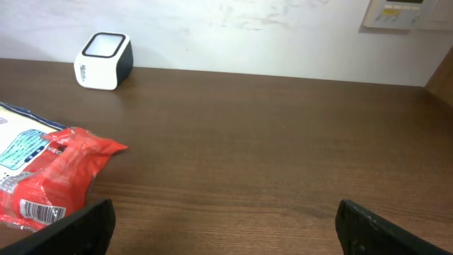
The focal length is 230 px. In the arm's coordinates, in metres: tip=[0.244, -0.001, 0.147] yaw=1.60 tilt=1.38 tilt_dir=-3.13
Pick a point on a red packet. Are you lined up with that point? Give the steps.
Red packet: pixel (52, 176)
Where the gripper would land if lowered straight down: below the picture
Offset right in the picture ≈ -0.169 m
Offset up in the picture ≈ 0.101 m
Picture right, in the arm's axes = (cos(yaw), sin(yaw)) = (cos(1.60), sin(1.60)) = (-0.029, 1.000)
Picture up, in the arm's axes = (-sin(yaw), cos(yaw)) = (-1.000, -0.029)
Move = offset right * picture right + offset up * picture up = -0.169 * (-0.029, 1.000) + 0.101 * (-1.000, -0.029) = (-0.096, -0.172) m
New position = tip + move = (0.244, -0.001) + (-0.096, -0.172) = (0.148, -0.173) m
Length of the move = sqrt((-0.096)^2 + (-0.172)^2) = 0.197 m
Lined up (within 0.02 m)? 0.197 >= 0.02, so no
